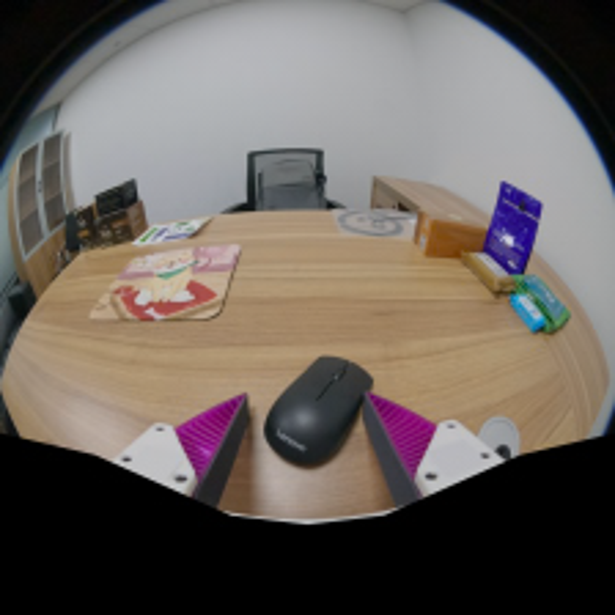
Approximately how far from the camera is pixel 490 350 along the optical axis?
237mm

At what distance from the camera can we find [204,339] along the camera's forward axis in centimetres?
25.6

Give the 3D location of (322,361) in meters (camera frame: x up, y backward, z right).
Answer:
(-0.050, -0.218, 0.014)

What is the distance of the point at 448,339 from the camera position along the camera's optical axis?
25.6 centimetres

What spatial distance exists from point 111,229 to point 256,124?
1323 millimetres

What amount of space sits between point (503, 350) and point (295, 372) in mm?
274

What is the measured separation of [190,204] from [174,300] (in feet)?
5.50

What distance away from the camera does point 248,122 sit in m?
1.25

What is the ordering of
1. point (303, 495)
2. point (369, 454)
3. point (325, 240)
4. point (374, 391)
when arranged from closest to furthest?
point (303, 495)
point (369, 454)
point (374, 391)
point (325, 240)

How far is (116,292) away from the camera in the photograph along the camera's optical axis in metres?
0.32

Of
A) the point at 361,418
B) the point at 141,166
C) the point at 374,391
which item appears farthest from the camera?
the point at 141,166

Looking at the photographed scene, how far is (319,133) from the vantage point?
1332mm

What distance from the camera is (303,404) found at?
16.6 cm

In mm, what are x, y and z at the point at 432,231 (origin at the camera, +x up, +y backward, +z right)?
(139, -389, 232)

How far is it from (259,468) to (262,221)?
51.7cm

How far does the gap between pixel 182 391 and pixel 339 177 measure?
1716 millimetres

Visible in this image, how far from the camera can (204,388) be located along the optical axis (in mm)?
207

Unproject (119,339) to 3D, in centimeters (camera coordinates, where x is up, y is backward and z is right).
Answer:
(-4.4, -24.6, -25.5)

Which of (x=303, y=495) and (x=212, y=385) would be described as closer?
(x=303, y=495)

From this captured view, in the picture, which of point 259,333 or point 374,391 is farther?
point 259,333

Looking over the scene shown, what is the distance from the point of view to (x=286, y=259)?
1.292 feet

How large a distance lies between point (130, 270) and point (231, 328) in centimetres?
30.4

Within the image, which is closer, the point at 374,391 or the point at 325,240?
the point at 374,391
